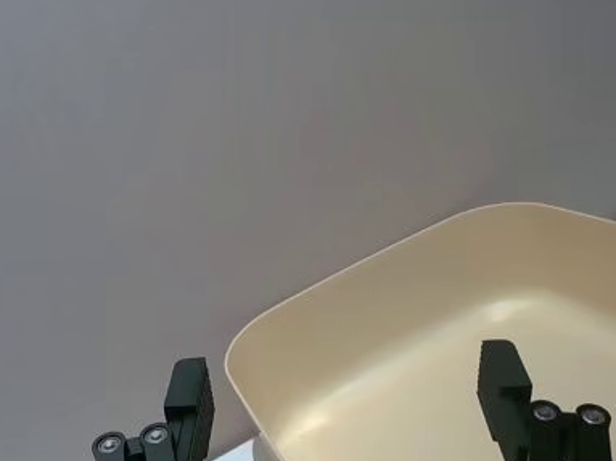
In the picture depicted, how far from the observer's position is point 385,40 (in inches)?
15.99

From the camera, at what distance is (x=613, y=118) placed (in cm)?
51.5

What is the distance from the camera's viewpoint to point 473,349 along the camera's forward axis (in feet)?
1.40

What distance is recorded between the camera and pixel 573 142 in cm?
49.9

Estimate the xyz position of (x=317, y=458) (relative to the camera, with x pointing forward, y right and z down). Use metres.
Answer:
(0.367, 0.006, 0.133)

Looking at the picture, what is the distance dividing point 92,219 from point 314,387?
0.570 feet

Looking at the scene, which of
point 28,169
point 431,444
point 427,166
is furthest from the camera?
point 427,166

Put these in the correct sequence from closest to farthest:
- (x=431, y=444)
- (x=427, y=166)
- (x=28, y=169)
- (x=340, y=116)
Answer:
(x=28, y=169) < (x=431, y=444) < (x=340, y=116) < (x=427, y=166)

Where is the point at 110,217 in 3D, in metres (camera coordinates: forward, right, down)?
(0.349, -0.108, -0.007)

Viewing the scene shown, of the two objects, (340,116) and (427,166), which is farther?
(427,166)

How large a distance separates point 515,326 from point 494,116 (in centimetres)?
15.1

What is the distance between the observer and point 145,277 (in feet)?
1.19

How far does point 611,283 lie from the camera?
1.265 ft

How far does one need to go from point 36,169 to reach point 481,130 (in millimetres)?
297

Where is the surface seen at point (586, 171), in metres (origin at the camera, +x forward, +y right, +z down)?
(0.511, 0.226, -0.048)

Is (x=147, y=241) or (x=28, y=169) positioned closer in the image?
(x=28, y=169)

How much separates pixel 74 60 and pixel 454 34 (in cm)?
24.6

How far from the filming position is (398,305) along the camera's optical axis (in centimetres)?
43.3

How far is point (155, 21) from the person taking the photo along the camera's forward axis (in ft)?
1.12

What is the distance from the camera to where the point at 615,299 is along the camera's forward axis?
0.39 m

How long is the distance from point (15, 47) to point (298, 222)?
0.608 feet

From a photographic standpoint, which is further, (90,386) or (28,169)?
(90,386)

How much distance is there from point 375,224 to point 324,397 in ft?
0.39
